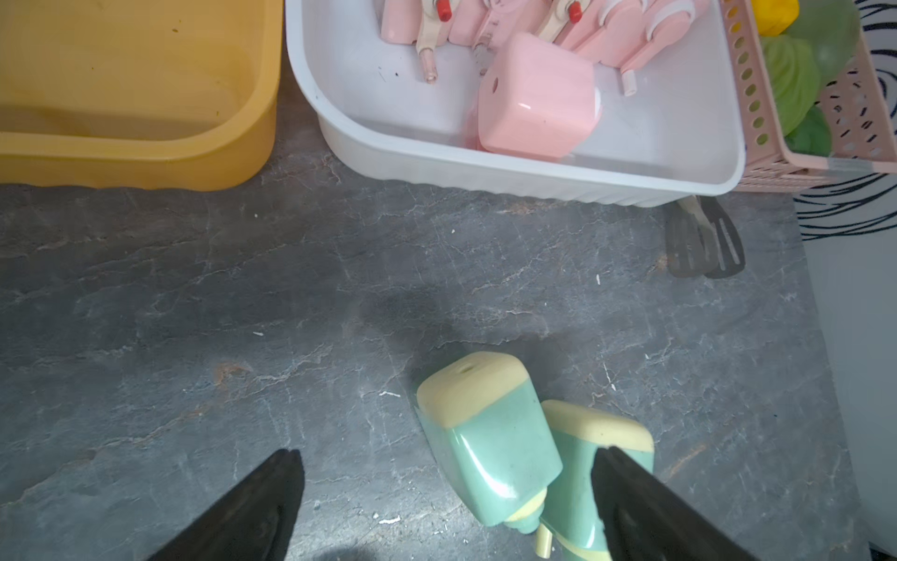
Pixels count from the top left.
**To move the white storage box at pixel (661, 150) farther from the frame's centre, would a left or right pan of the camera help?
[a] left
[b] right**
[a]

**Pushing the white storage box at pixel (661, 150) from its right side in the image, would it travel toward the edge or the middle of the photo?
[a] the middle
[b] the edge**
[a]

